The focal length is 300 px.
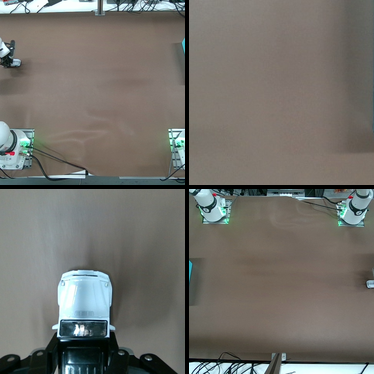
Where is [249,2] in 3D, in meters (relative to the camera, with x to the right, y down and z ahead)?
(-0.055, -0.158, 0.537)

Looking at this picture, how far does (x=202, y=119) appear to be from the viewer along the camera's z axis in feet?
1.980

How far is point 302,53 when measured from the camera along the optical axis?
54.5 cm

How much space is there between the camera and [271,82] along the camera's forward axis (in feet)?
1.858

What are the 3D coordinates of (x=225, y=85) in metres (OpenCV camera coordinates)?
(-0.101, -0.013, 0.580)

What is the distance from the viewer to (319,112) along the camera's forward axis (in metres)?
0.568

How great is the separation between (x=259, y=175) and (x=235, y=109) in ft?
0.470

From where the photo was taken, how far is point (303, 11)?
1.731ft

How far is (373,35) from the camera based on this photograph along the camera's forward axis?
1.705 feet

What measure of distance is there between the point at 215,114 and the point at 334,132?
0.231 meters

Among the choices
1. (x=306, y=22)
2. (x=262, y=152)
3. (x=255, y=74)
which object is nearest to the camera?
(x=306, y=22)

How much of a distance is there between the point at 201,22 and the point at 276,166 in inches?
12.00

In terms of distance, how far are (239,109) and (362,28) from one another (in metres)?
0.273

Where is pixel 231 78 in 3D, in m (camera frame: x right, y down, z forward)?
(-0.089, -0.026, 0.575)

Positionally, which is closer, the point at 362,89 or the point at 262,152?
the point at 362,89

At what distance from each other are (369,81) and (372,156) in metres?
0.150

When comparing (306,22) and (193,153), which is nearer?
(306,22)

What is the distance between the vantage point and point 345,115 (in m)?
0.562

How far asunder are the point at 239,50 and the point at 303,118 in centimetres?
17.3

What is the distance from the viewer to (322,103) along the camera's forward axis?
0.563 meters

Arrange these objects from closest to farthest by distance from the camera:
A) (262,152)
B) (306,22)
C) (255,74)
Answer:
(306,22), (255,74), (262,152)

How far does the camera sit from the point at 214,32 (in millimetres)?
559
